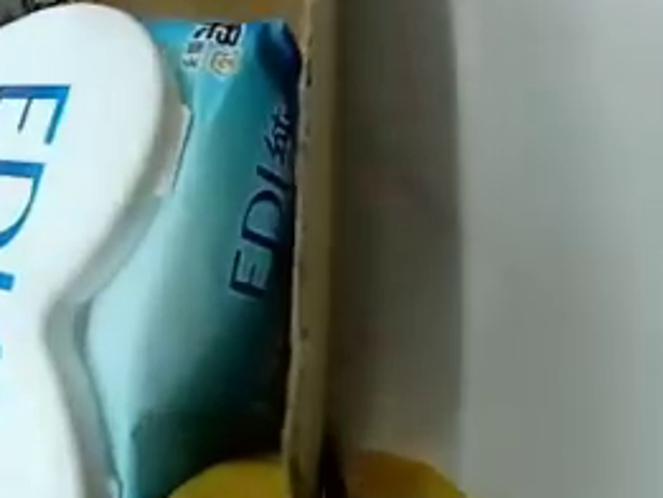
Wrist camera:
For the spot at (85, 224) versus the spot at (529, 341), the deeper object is the spot at (529, 341).
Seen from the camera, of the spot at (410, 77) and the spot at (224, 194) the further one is the spot at (410, 77).
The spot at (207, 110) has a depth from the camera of 8.6 cm.
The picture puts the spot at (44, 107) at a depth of 7.9 cm.
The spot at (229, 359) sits 9.3 cm from the camera.
